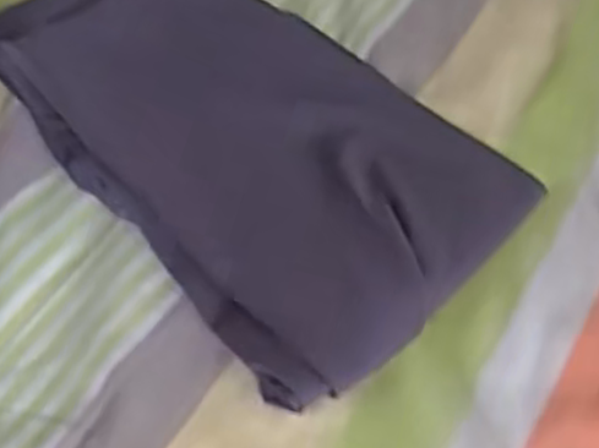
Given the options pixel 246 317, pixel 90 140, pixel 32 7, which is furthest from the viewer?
pixel 32 7

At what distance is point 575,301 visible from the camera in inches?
18.26

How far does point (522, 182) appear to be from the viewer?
50.5 centimetres

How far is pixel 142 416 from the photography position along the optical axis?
43.2 cm

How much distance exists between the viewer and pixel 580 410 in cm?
43.4

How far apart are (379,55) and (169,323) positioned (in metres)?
0.214

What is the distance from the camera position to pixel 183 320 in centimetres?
46.3

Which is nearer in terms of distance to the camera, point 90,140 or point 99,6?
point 90,140

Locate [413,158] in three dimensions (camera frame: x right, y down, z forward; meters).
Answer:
(0.060, -0.034, 0.503)

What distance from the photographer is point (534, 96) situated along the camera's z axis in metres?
0.558

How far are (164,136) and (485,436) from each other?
220mm

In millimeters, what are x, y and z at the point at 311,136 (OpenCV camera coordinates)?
(6, -46, 507)

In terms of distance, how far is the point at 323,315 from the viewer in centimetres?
43.9

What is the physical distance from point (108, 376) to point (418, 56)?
0.863ft

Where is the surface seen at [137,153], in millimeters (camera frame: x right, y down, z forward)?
(-82, -36, 492)

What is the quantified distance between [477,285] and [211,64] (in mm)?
194

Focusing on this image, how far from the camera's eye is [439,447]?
1.371ft

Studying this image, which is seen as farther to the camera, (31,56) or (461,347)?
(31,56)

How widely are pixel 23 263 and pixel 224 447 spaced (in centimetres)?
14.0

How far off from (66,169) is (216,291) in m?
0.116

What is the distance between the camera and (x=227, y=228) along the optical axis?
1.547 ft

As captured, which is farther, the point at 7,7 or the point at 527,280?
the point at 7,7

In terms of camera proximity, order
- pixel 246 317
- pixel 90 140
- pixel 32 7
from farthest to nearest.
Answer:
pixel 32 7, pixel 90 140, pixel 246 317
